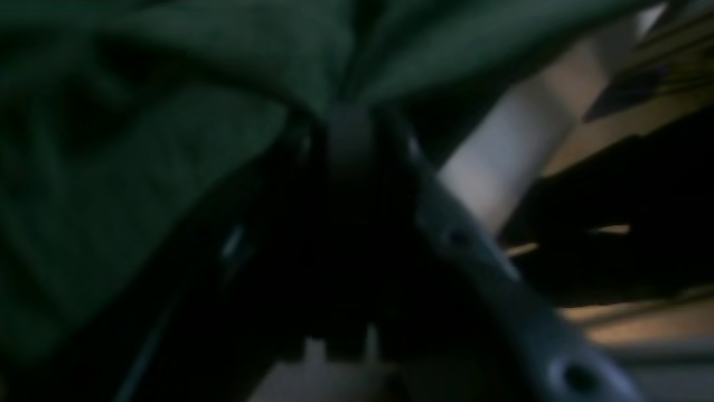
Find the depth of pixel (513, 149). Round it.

12 inches

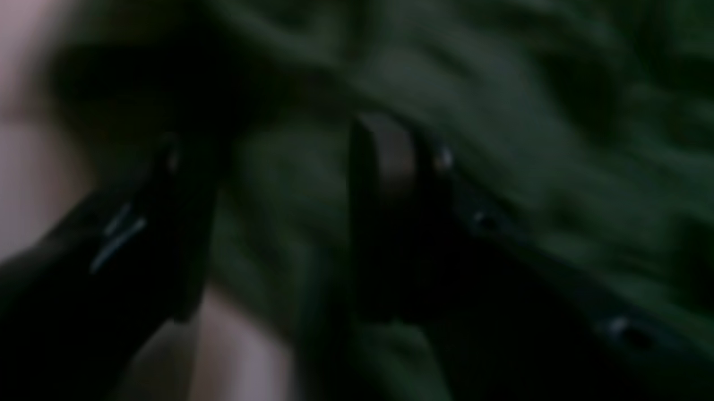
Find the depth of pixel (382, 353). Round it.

5 inches

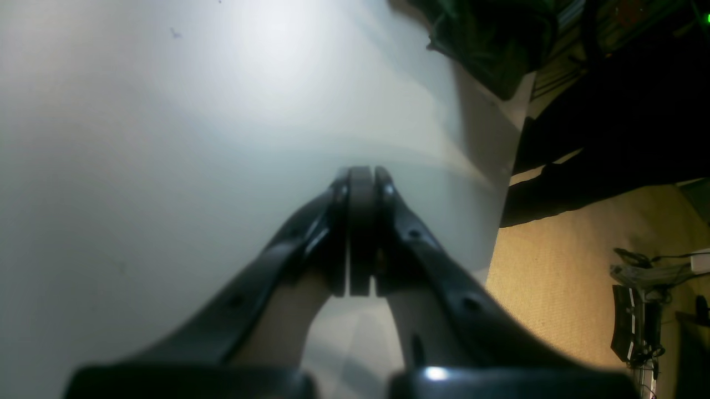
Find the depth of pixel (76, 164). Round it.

6 inches

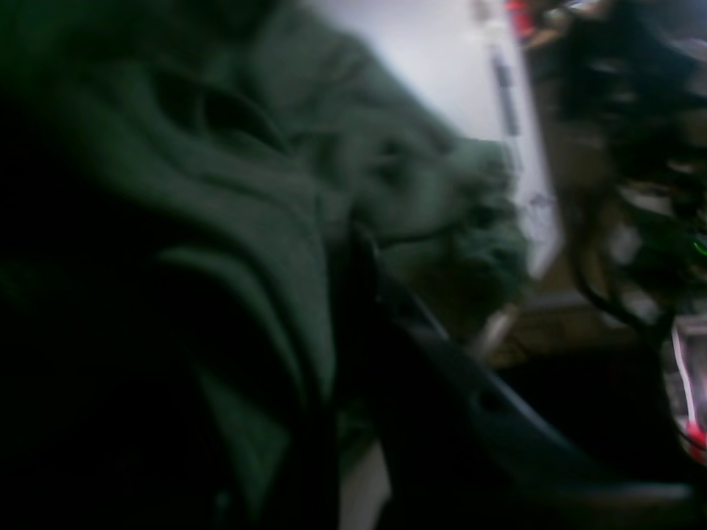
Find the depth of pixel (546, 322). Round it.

37 inches

